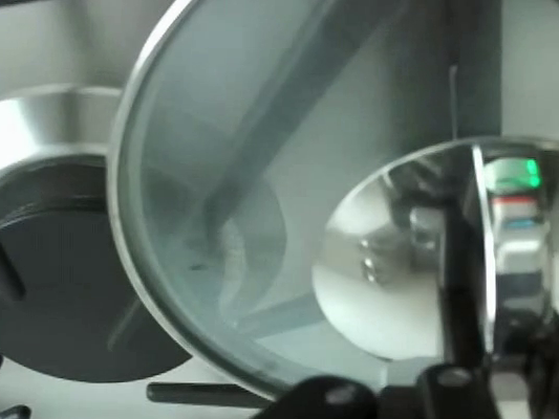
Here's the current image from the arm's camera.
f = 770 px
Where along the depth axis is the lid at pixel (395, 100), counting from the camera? 17.5 cm
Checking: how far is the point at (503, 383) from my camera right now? 15.0 cm
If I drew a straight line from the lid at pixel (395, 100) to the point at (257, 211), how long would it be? 4.5 cm
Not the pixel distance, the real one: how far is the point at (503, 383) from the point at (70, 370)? 16.4 cm
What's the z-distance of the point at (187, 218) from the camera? 19.1 cm
